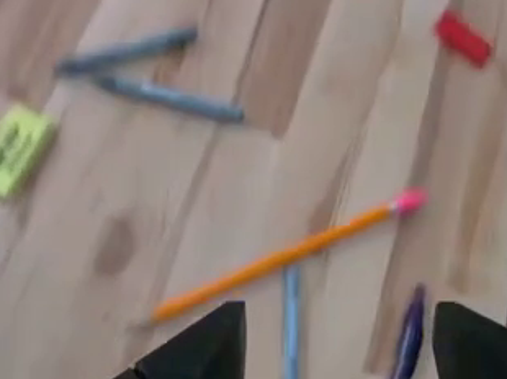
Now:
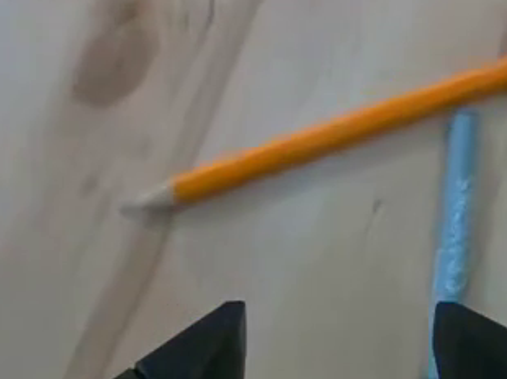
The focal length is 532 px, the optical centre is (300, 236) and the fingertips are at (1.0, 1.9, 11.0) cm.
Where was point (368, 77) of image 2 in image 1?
[243, 252]
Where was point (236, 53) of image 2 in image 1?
[178, 244]
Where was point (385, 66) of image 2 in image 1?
[252, 245]
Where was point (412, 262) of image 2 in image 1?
[273, 341]
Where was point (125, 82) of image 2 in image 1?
[122, 262]
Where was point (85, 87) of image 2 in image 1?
[102, 266]
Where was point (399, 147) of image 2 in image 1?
[263, 285]
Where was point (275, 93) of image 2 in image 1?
[199, 263]
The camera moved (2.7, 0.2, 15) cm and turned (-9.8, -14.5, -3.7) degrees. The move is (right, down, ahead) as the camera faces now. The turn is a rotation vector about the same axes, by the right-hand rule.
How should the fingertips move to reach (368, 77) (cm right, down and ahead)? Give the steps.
Same point in image 1: (243, 252)
Lens distortion: small
With the camera's turn undone = (243, 252) rotated by (9.8, 14.5, 3.7) degrees = (381, 161)
Parallax in y = 161 - 77 = 84 px
Pixels from centre = 161 - 236 = -75 px
Depth = (focal length × move down - pixels from centre × move ahead) / parallax = (532 × 0.2 - (-75) × 15) / 84 = (106.4 - (-1125)) / 84 = 1231.4 / 84 = 14.7 cm
Right of the camera = (x - centre x) × depth / focal length = (368 - 300) × 14.7 / 532 = 1.9 cm
Down from the camera = (y - centre y) × depth / focal length = (77 - 236) × 14.7 / 532 = -4.4 cm
From the fingertips = (right, down, depth) - fingertips = (1.9, -4.4, 14.7) - (1.0, 1.9, 11.0) = (0.9, -6.3, 3.7) cm
Would closing now pinch that exact spot? no
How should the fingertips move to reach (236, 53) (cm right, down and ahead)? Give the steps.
Same point in image 1: (178, 244)
Lens distortion: small
With the camera's turn undone = (178, 244) rotated by (9.8, 14.5, 3.7) degrees = (317, 149)
Parallax in y = 149 - 53 = 96 px
Pixels from centre = 149 - 236 = -87 px
Depth = (focal length × move down - pixels from centre × move ahead) / parallax = (532 × 0.2 - (-87) × 15) / 96 = (106.4 - (-1305)) / 96 = 1411.4 / 96 = 14.7 cm
Right of the camera = (x - centre x) × depth / focal length = (236 - 300) × 14.7 / 532 = -1.8 cm
Down from the camera = (y - centre y) × depth / focal length = (53 - 236) × 14.7 / 532 = -5.1 cm
From the fingertips = (right, down, depth) - fingertips = (-1.8, -5.1, 14.7) - (1.0, 1.9, 11.0) = (-2.8, -7.0, 3.7) cm
Would closing now pinch that exact spot? no
